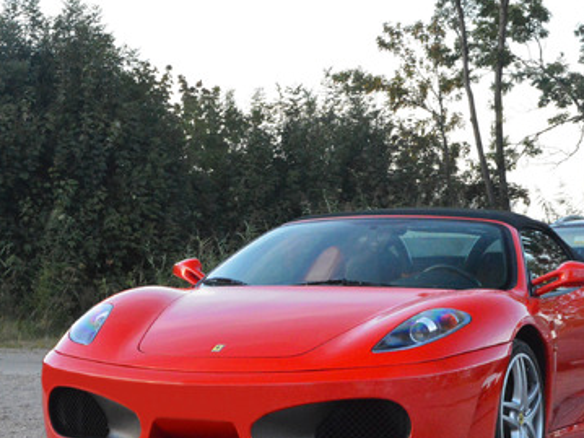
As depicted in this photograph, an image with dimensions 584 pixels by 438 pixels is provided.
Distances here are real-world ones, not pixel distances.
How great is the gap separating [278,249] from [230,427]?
5.60ft

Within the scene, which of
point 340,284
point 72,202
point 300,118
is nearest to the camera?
point 340,284

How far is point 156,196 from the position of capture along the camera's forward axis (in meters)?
23.9

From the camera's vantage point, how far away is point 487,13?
46.0 meters

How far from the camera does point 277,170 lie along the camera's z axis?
29659 mm

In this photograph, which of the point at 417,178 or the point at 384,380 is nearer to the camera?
the point at 384,380

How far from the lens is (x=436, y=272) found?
6.77 meters

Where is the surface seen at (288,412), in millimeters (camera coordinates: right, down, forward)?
(-13, 796, 5674)

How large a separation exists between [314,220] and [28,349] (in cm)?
1041

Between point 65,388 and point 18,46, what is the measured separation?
61.4ft

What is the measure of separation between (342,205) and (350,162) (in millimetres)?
2594

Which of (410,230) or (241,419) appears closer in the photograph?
(241,419)

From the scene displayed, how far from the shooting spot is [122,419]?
6.05 metres

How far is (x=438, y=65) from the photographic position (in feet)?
170

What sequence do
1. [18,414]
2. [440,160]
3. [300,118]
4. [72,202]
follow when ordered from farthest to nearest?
[440,160] > [300,118] > [72,202] > [18,414]

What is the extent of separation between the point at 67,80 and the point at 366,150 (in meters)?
9.64

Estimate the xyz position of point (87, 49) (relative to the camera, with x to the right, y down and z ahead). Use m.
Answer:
(-3.61, -2.98, 24.33)

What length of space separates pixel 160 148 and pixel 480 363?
19023 mm

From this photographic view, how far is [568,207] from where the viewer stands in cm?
2571

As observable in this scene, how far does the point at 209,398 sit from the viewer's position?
5724 mm

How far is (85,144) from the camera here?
23286 millimetres

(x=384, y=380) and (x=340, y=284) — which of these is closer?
(x=384, y=380)

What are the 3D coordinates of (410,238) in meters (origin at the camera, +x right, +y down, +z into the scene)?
(0.60, 0.10, 7.02)
